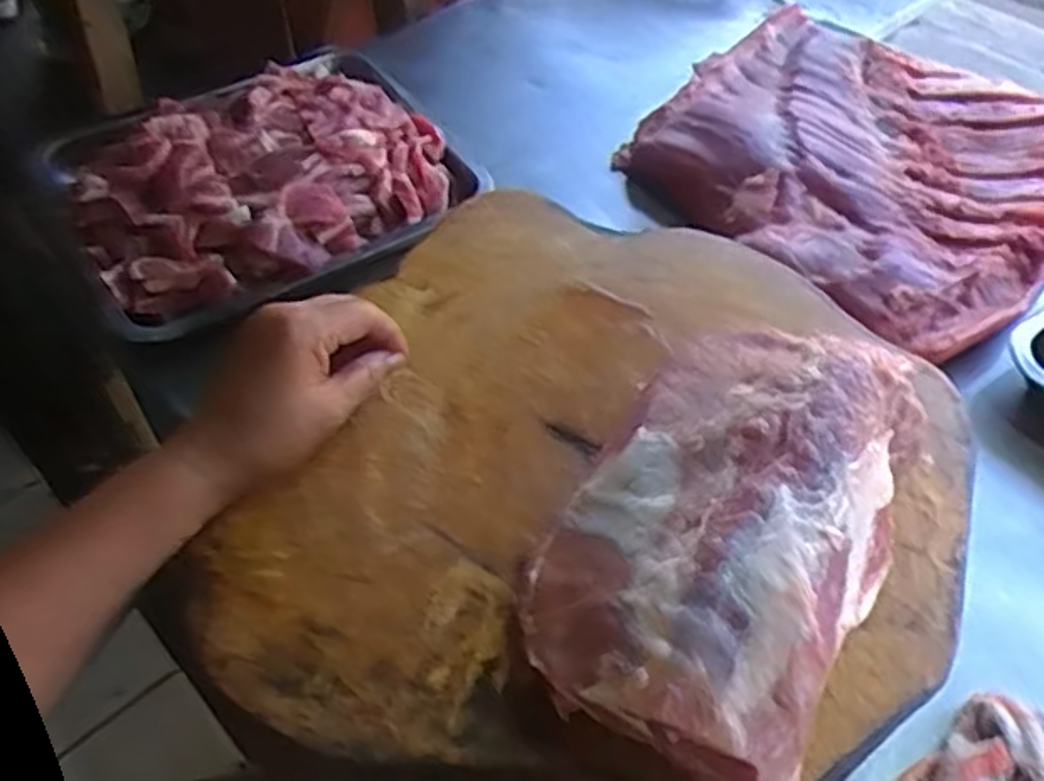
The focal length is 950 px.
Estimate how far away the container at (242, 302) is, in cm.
74.8
